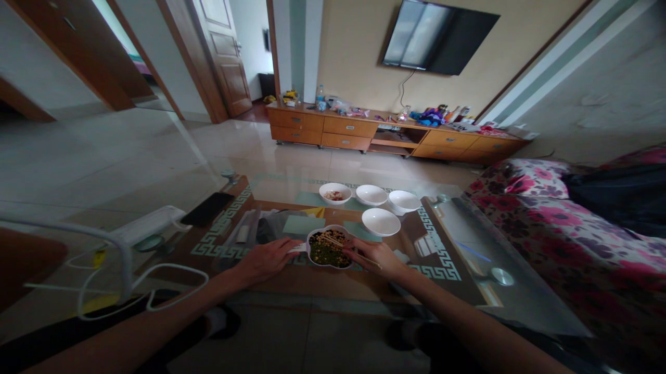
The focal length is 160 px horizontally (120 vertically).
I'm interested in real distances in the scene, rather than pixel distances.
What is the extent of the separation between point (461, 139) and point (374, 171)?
37.27 inches

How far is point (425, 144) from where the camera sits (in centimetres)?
171.4

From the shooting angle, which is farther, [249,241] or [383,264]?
[249,241]

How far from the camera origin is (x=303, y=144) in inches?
72.27

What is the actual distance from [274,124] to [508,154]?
2581mm

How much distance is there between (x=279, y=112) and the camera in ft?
4.90

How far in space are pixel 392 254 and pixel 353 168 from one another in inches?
62.95

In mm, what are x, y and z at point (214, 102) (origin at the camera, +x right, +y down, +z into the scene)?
(-1415, -1381, 1974)

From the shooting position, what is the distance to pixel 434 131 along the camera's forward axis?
1.62m

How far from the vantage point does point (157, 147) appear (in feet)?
5.08

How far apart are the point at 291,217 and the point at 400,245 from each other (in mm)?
648

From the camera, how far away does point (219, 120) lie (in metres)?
2.15

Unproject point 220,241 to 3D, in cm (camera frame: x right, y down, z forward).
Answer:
(-47.5, 31.1, 70.3)

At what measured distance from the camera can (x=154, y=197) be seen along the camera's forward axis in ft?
3.79

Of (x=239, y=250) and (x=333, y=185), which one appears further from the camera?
(x=333, y=185)

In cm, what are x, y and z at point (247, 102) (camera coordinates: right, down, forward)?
(-141.1, -194.6, 278.0)

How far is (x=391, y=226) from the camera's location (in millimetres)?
494

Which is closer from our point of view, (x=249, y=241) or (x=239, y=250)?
(x=239, y=250)

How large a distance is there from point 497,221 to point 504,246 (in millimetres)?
186

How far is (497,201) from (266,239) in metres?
1.37

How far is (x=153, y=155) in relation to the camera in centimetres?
139.7

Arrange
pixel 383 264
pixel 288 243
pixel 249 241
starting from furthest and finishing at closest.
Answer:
pixel 249 241 → pixel 288 243 → pixel 383 264

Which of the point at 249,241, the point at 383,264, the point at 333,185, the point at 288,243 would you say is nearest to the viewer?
the point at 383,264
